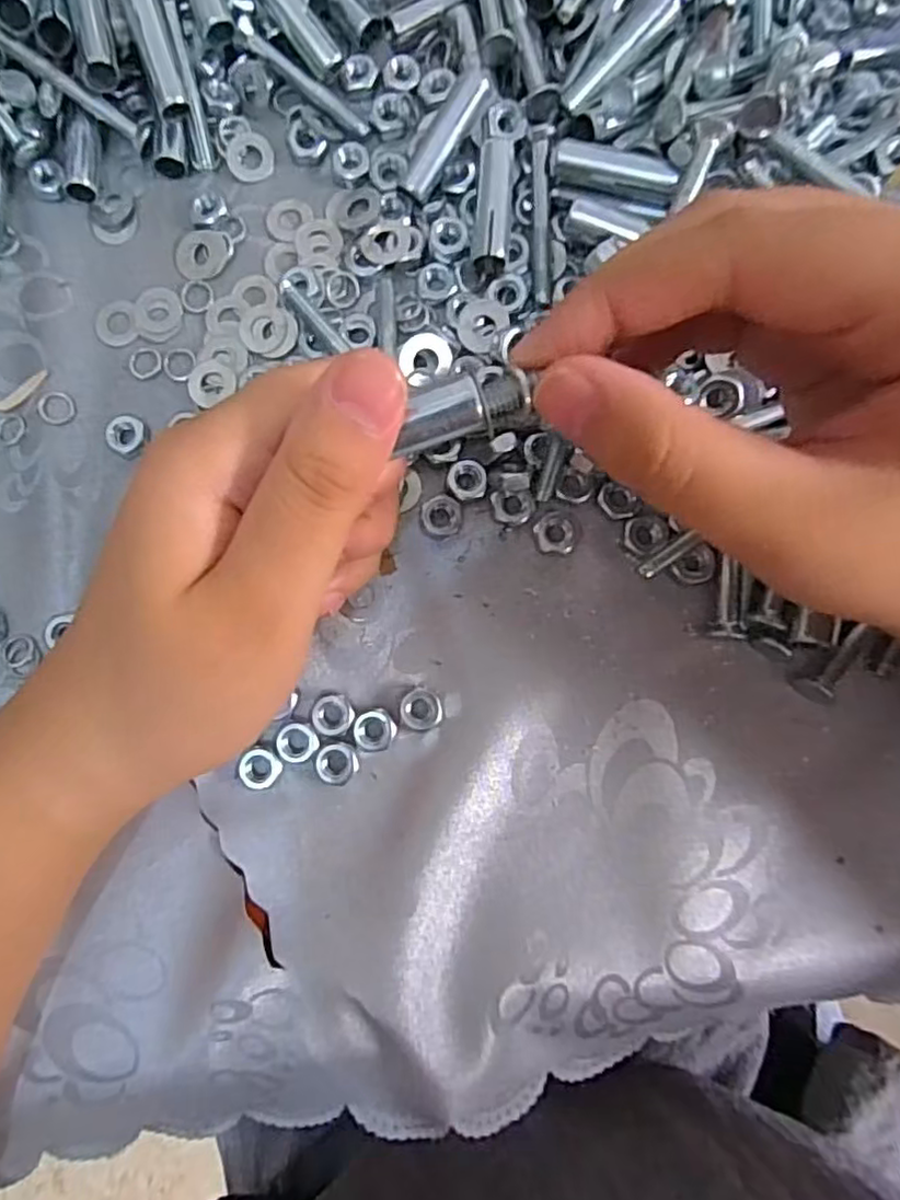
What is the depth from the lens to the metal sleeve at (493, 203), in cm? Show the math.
Edges: (499, 135), (488, 272)
Physical size across the line of sight ~ 4.4 cm
Size in the image = sqrt((499 - 488)**2 + (272 - 135)**2) = 137 px
Focal length ~ 690 px
Depth = focal length * physical size / size in the image = 690 * 4.4 / 137 = 22.2 cm
